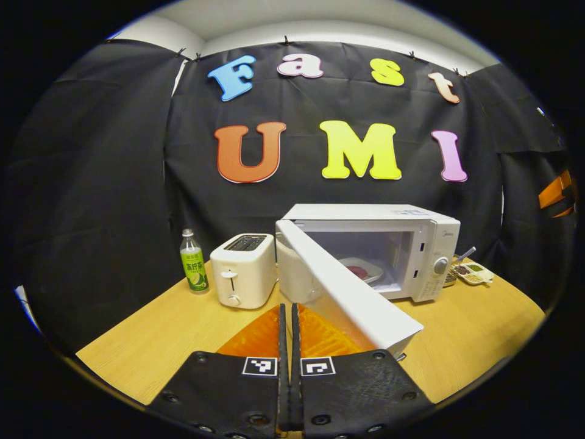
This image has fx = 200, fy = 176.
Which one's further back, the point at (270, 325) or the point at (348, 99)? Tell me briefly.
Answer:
It's the point at (348, 99).
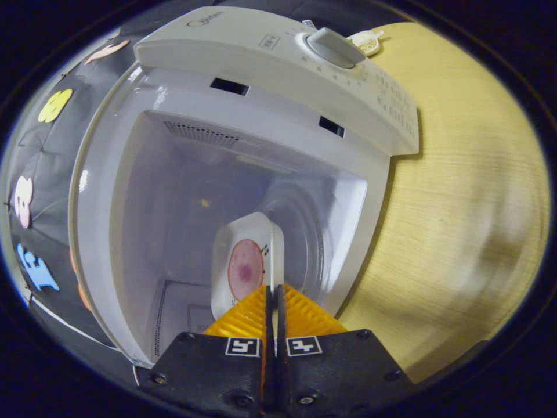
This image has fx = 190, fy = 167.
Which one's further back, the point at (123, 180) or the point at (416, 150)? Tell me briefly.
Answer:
It's the point at (416, 150).
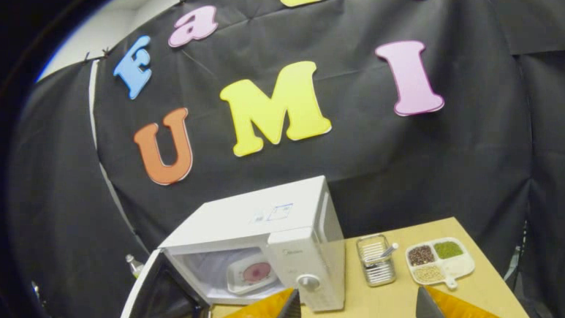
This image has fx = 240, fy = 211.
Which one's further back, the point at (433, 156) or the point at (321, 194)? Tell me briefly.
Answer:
It's the point at (433, 156).
